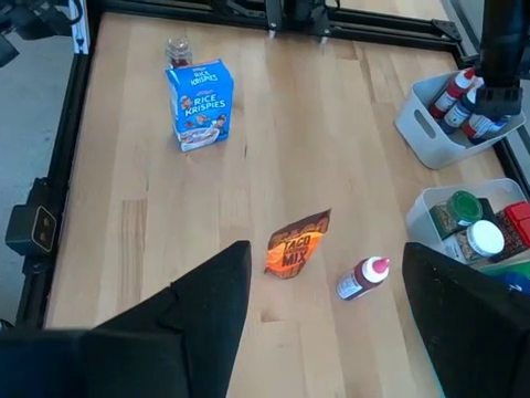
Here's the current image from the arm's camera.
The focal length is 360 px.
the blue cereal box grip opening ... 0.078 metres
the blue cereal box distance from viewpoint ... 0.437 metres
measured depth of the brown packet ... 0.412 metres
